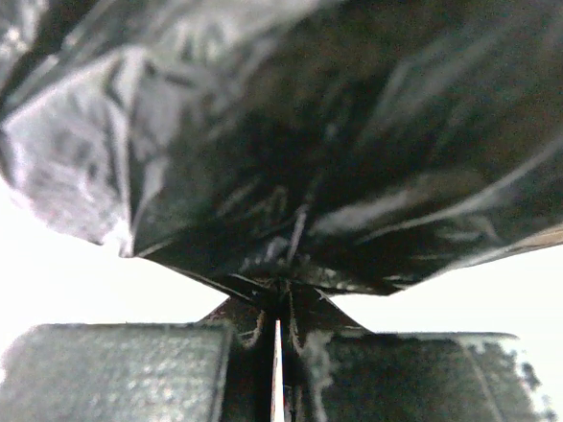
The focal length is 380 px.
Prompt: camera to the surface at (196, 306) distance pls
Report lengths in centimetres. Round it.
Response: 32 centimetres

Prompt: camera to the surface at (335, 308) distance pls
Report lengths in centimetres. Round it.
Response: 9 centimetres

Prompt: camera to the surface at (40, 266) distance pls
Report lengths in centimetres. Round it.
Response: 44 centimetres

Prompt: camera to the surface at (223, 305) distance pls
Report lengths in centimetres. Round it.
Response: 9 centimetres

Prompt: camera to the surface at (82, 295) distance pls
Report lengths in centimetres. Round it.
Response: 39 centimetres

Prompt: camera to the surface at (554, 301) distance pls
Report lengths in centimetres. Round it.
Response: 21 centimetres

